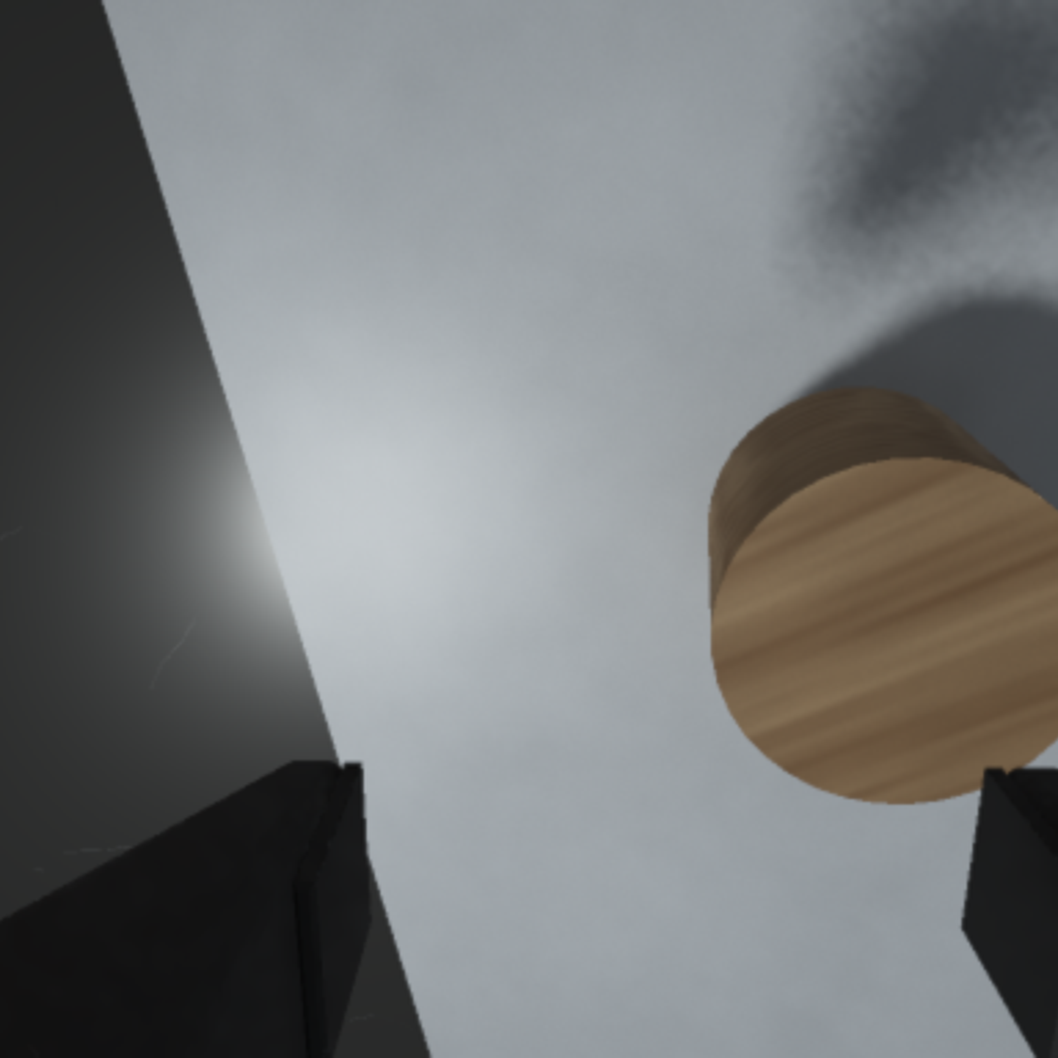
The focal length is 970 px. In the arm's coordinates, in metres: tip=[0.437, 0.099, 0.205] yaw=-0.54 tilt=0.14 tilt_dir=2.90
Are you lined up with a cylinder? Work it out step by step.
Cylinder: at (894, 602)
Spot straight below the gripper: (686, 465)
Error right in the image ≈ 0.034 m
Error up in the image ≈ -0.005 m
Image right, in the arm's axes = (cos(yaw), sin(yaw)) = (cos(-0.54), sin(-0.54)) = (0.858, -0.514)
Image up, in the arm's axes = (-sin(yaw), cos(yaw)) = (0.514, 0.858)
Move = error right × image right + error up × image up = 0.034 × (0.858, -0.514) + (-0.005) × (0.514, 0.858) = (0.027, -0.022) m
Target = tip + move = (0.437, 0.099) + (0.027, -0.022) = (0.464, 0.077) m
Distance to move = √(0.027² + (-0.022)²) = 0.035 m
Lined up (within 0.02 m)? 0.035 ≥ 0.02, so no
